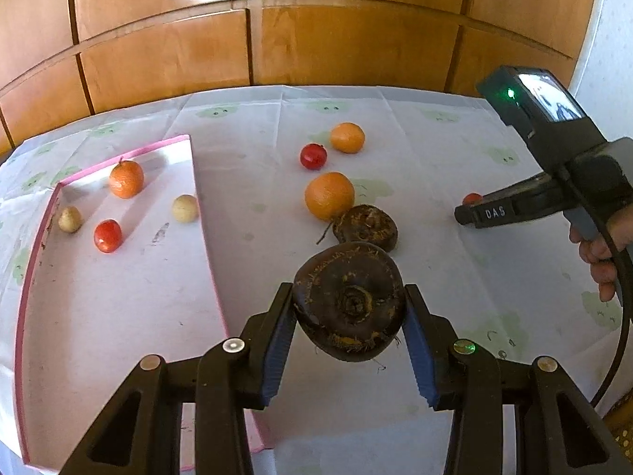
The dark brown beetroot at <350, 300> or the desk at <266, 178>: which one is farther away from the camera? I think the desk.
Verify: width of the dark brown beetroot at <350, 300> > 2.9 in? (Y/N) N.
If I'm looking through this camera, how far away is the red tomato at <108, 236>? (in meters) The camera is 0.177 m from the red tomato at <108, 236>.
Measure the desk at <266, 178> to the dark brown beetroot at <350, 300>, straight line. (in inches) I'd say 8.2 in.
